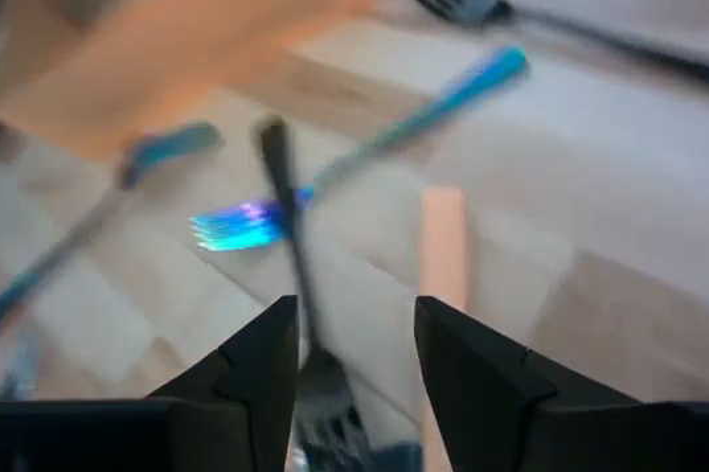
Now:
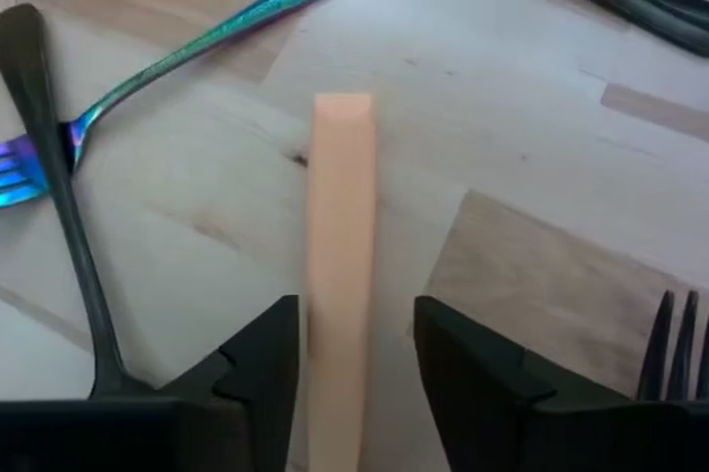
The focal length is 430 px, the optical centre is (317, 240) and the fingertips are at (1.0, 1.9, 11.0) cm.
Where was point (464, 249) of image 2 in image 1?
[574, 292]
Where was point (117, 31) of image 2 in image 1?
[331, 130]
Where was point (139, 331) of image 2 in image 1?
[332, 326]
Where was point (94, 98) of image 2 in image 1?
[314, 174]
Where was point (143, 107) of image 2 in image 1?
[345, 181]
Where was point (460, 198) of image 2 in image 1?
[570, 253]
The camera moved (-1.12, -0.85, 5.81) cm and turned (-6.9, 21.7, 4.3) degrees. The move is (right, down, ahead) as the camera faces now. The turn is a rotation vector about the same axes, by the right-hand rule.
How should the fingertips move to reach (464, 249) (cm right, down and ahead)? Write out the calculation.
In image 1: (574, 292)
Lens distortion: small
With the camera's turn undone = (574, 292) rotated by (6.9, -21.7, -4.3) degrees = (387, 225)
Disparity in x = 387 - 464 = -77 px
Pixels from centre = 387 - 317 = 70 px
Depth = (focal length × move right - pixels from centre × move ahead) / disparity = (430 × (-1.12) - 70 × 5.81) / (-77) = (-481.6 - 406.7) / (-77) = -888.3 / (-77) = 11.5 cm
Right of the camera = (x - centre x) × depth / focal length = (464 - 317) × 11.5 / 430 = 3.9 cm
Down from the camera = (y - centre y) × depth / focal length = (249 - 240) × 11.5 / 430 = 0.2 cm
Offset = (right, down, depth) - fingertips = (3.9, 0.2, 11.5) - (1.0, 1.9, 11.0) = (2.9, -1.7, 0.5) cm
Between the fingers? maybe
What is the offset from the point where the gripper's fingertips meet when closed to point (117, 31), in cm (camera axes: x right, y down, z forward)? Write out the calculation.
In image 1: (331, 130)
Lens distortion: small, but there's too little parallax to triangulate reliably
Depth ≈ 15.1 cm
Right of the camera ≈ -7.1 cm
Down from the camera ≈ -7.5 cm
Offset = (right, down, depth) - fingertips = (-7.1, -7.5, 15.1) - (1.0, 1.9, 11.0) = (-8.1, -9.4, 4.1) cm
Between the fingers? no
